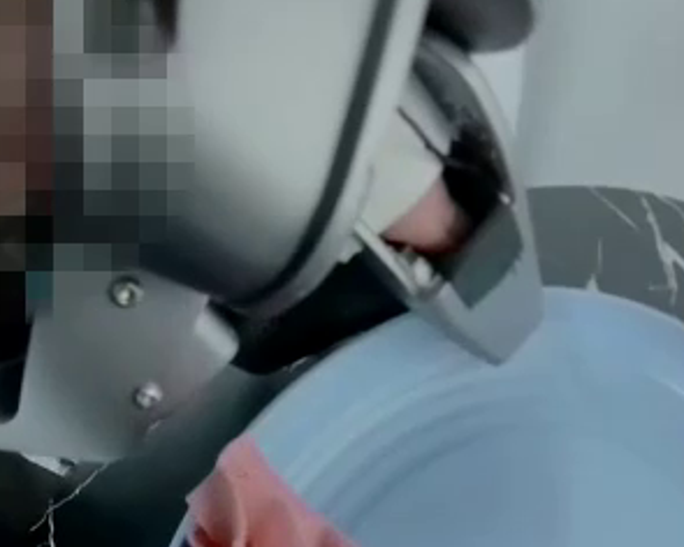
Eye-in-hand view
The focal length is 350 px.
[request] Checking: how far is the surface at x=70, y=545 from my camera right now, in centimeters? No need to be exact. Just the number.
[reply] 9
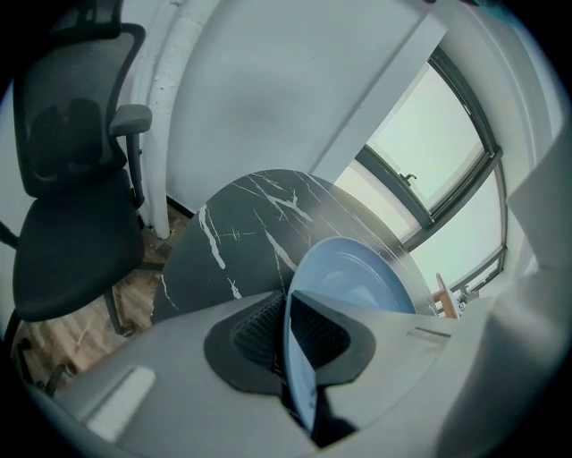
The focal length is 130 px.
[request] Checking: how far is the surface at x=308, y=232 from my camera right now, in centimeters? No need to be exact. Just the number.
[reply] 21
